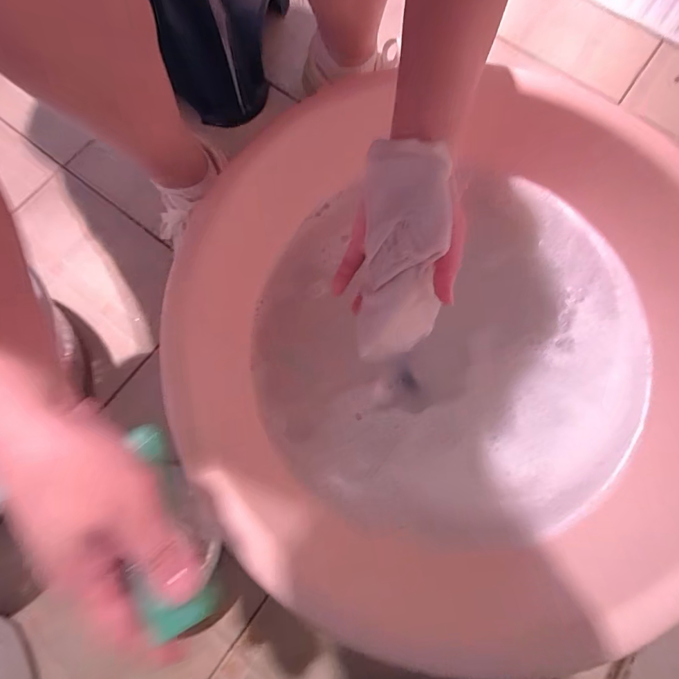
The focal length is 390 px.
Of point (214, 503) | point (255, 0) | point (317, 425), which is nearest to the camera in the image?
point (214, 503)

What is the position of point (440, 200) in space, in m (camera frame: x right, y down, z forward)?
(0.072, -0.099, 0.266)

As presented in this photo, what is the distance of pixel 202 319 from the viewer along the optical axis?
382mm

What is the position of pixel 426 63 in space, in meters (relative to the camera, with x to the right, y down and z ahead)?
(0.067, -0.212, 0.283)

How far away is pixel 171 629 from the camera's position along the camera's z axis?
0.21 meters

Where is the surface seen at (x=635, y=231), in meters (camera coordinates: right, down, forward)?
(0.339, -0.124, 0.418)

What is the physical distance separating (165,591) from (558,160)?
0.60m

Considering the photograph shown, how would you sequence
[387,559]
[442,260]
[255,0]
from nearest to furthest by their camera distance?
[442,260] → [387,559] → [255,0]

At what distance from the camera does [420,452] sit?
1.386 ft

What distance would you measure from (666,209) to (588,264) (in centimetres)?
9.0

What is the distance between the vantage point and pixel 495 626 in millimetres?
326

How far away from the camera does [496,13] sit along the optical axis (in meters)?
0.27

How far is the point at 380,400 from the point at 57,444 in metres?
0.30

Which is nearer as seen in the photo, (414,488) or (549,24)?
(414,488)

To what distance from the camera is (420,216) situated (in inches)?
10.99

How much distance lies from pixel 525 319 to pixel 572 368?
0.07m

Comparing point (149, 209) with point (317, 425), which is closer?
point (317, 425)

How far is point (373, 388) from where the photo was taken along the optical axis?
0.44 m

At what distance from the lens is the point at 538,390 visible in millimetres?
428

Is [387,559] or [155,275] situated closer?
[387,559]

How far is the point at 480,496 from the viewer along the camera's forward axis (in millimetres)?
405

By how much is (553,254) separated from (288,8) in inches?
23.52

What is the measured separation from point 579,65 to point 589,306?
1.462 ft
